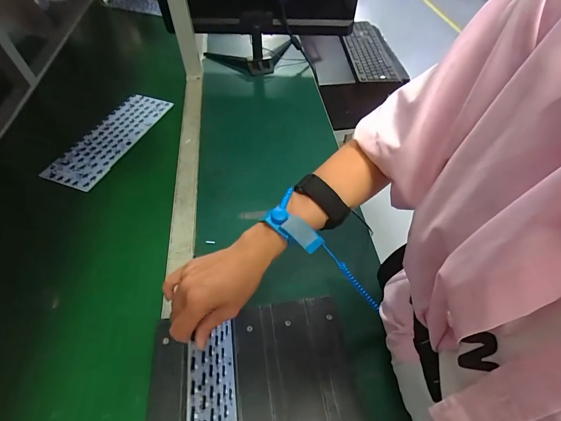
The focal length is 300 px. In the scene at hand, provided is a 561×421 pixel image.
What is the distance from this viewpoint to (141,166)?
701mm

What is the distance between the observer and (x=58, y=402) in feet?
1.906

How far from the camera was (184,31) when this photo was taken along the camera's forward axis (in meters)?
0.786

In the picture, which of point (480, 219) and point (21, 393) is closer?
point (480, 219)

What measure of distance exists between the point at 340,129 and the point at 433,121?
91.2cm

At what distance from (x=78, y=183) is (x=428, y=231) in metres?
0.640

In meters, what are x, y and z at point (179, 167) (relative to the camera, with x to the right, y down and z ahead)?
(-0.205, -0.088, 0.620)

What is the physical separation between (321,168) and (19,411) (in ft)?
2.285

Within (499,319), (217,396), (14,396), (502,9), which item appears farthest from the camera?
(14,396)

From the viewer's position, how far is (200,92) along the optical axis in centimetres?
79.4

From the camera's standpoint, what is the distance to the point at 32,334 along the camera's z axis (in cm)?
59.7

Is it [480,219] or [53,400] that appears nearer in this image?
[480,219]

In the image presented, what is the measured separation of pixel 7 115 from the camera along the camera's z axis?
0.887m

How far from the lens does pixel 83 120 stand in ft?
3.388

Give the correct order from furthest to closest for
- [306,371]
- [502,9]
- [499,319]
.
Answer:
[306,371], [502,9], [499,319]

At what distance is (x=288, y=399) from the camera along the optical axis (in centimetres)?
36.4

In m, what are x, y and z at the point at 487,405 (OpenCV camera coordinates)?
(0.122, 0.115, 0.180)

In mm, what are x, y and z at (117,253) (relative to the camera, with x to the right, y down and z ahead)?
(-358, 96, 671)

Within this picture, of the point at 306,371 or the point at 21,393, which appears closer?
the point at 306,371

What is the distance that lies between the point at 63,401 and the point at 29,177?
43.4 cm

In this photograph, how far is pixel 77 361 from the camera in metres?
0.617

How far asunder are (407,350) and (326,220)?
164 mm

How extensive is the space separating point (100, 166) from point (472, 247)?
0.681 meters
